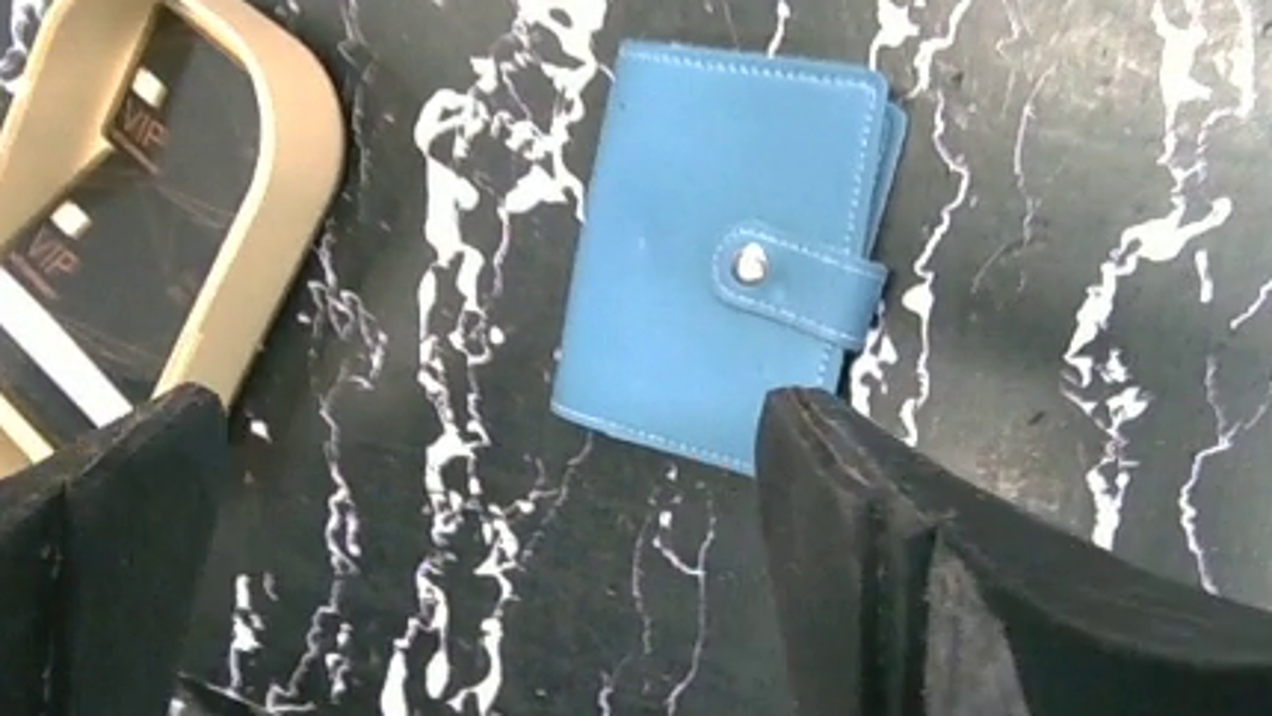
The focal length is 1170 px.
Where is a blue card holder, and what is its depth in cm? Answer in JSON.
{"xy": [723, 285], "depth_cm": 29.3}
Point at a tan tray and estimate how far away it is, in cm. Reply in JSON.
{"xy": [87, 48], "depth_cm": 37.6}
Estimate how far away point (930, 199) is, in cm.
28.9
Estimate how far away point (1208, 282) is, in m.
0.263
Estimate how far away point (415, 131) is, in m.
0.356
